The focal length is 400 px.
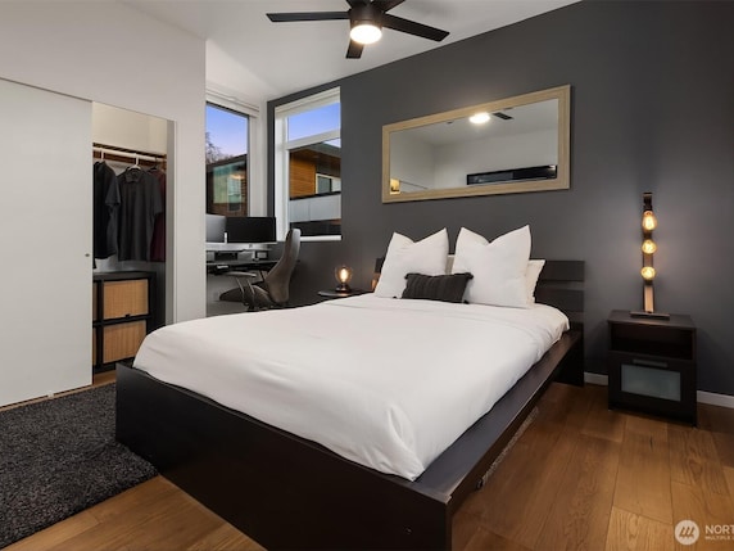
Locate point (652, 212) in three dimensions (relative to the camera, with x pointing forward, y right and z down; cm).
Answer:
(257, 188, -41)

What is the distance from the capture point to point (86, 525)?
1.46 meters

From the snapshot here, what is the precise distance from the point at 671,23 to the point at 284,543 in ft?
11.7

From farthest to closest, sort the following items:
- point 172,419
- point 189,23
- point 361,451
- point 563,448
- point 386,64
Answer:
point 386,64
point 189,23
point 563,448
point 172,419
point 361,451

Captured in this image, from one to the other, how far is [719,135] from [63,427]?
13.7 feet

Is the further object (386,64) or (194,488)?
(386,64)

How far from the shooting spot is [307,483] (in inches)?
45.7

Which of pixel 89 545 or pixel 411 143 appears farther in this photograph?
pixel 411 143

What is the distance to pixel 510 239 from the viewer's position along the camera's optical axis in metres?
2.68

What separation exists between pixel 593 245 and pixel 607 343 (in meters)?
0.70

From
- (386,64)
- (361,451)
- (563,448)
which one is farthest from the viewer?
(386,64)

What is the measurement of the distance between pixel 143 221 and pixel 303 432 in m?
3.11

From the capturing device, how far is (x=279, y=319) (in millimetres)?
2110

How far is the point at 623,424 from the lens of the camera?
2.19 metres

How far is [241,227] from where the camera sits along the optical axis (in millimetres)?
4611

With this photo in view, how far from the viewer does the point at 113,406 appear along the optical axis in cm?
253

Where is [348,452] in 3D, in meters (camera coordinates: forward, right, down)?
(1.08, -0.05, 0.48)

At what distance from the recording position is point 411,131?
3754 mm

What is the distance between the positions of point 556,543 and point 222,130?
5003 mm

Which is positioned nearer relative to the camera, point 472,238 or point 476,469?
point 476,469

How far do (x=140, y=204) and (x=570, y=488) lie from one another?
3.74 meters

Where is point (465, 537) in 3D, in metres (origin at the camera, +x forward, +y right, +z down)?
(1.34, 0.33, 0.88)

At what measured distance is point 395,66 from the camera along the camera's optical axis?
12.7 feet
